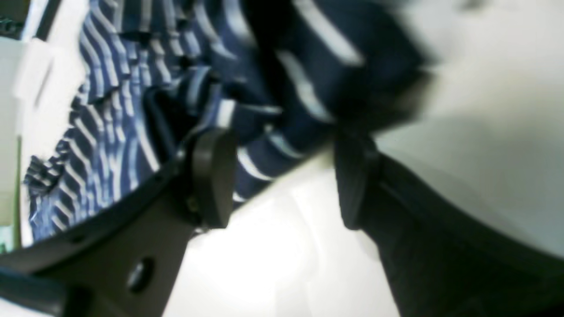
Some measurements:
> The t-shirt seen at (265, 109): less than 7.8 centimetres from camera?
no
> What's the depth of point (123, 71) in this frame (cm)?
28.1 centimetres
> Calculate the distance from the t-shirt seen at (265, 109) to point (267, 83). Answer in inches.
0.6 inches
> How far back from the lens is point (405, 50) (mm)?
112 millimetres
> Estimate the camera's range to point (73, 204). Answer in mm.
348 millimetres
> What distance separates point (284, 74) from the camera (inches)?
5.6 inches
